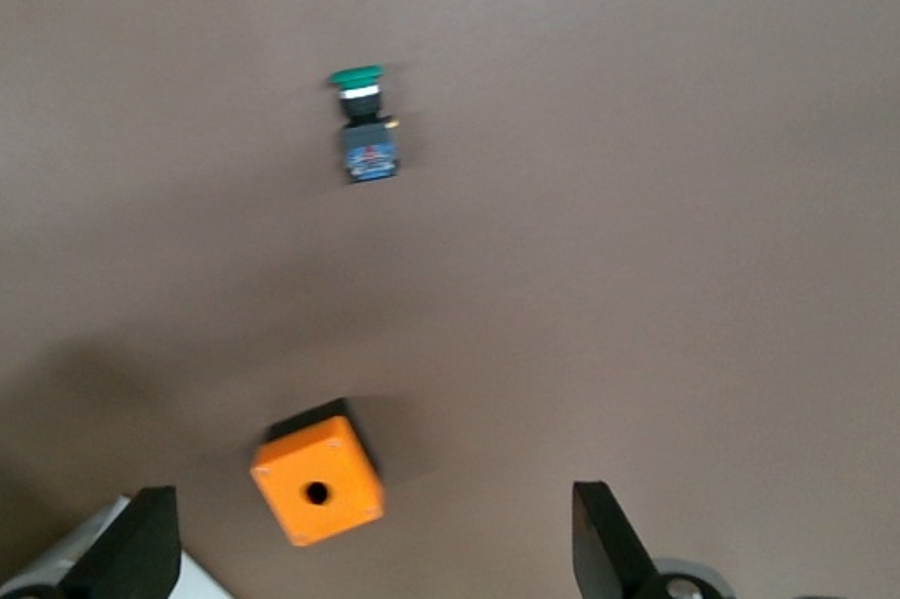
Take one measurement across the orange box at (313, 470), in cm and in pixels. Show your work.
Actual span ~ 9.8 cm
Edge pixels: (292, 417), (338, 533)
Span in the image = sqrt((338 - 292)**2 + (533 - 417)**2) = 125 px
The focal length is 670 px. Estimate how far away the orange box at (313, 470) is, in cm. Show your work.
Depth = focal length * actual span / span in the image = 670 * 9.8 / 125 = 52.5 cm
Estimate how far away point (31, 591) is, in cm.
10.6
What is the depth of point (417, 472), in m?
0.58
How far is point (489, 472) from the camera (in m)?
0.58
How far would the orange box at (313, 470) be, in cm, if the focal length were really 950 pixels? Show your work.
Depth = focal length * actual span / span in the image = 950 * 9.8 / 125 = 74.5 cm
